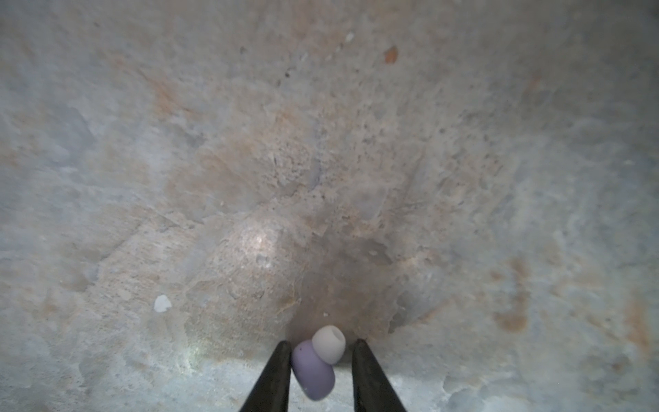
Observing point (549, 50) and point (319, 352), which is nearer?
point (549, 50)

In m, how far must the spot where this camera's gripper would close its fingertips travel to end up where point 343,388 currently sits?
0.024

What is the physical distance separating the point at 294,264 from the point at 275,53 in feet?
0.206

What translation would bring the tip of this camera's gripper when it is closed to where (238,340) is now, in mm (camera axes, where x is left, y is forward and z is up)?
(33, 5, 3)

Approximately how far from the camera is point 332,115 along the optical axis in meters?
0.069

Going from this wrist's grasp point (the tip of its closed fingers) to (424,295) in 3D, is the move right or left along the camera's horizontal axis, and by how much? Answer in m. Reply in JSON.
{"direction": "right", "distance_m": 0.041}

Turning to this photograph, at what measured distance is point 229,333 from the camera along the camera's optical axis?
0.099m

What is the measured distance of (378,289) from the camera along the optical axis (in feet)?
0.282

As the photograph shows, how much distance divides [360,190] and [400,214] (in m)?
0.015

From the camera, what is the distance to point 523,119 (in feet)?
0.215

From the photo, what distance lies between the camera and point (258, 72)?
6.7 centimetres

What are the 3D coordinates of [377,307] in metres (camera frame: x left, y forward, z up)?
(-0.023, 0.089, -0.031)

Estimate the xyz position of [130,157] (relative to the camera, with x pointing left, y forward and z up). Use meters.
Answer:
(0.063, 0.078, 0.021)

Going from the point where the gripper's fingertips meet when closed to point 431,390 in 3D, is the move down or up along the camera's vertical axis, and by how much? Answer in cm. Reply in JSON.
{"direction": "down", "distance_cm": 1.7}

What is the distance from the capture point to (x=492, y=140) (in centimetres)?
6.8

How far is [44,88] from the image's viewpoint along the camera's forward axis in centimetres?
7.3

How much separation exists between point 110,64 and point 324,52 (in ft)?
0.212

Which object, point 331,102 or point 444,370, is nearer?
point 331,102

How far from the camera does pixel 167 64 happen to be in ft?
0.224

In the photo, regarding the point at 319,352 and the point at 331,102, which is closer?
the point at 331,102

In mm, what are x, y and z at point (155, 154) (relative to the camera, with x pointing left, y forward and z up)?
(54, 77, 21)

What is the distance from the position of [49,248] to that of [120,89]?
70mm

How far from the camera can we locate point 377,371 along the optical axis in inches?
2.97

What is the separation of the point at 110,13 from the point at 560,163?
0.447 ft
